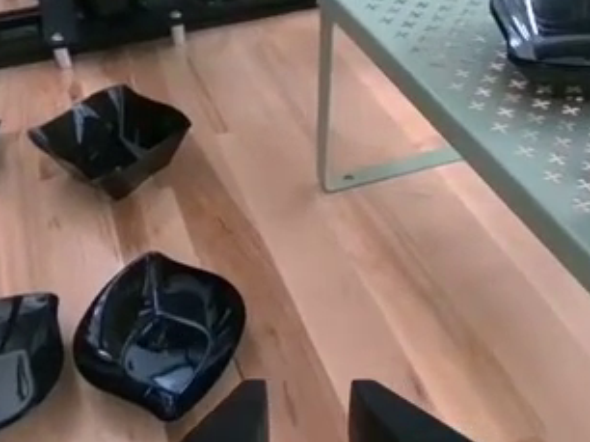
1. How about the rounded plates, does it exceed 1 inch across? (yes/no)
yes
